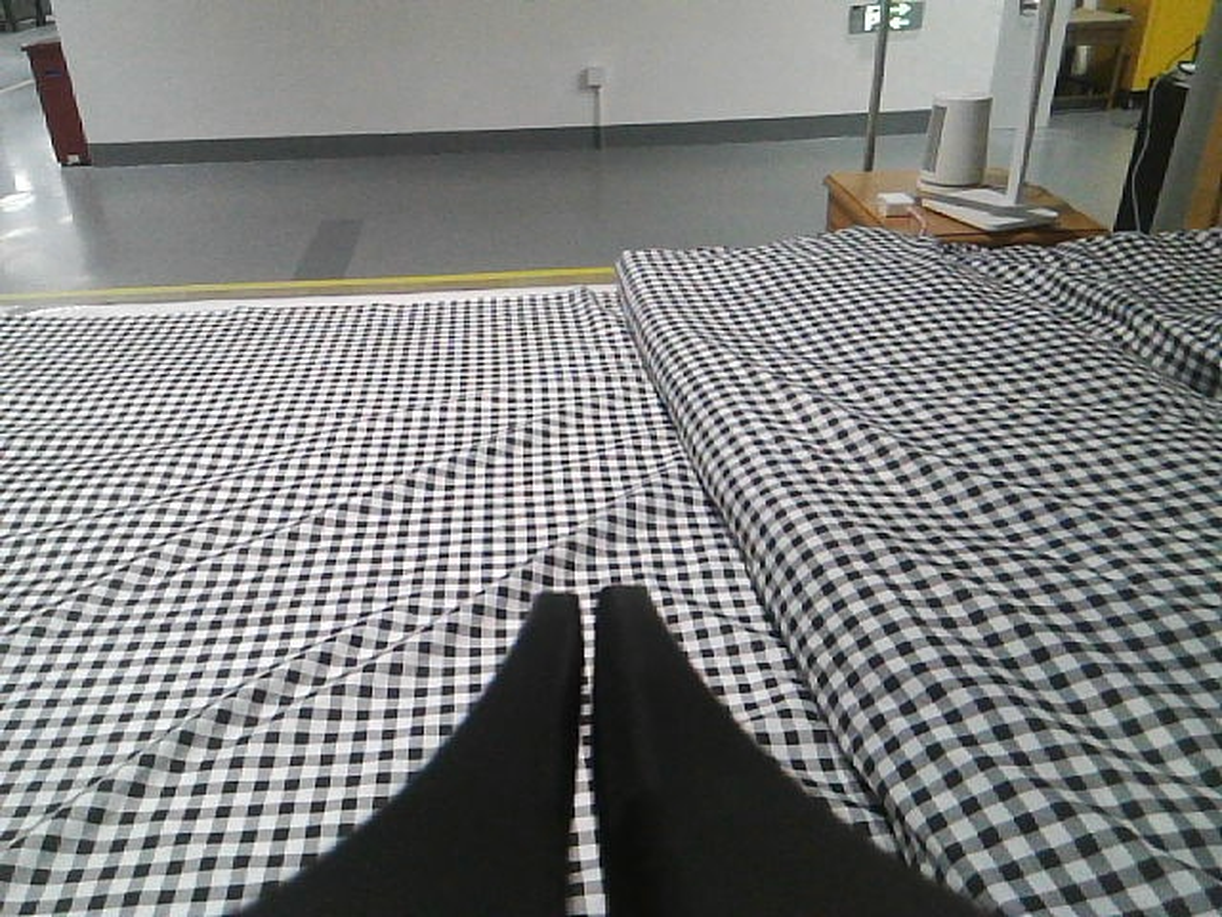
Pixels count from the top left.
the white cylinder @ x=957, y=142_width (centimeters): 11.4
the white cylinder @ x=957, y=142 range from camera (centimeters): 190.1
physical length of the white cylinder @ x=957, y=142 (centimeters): 17.6
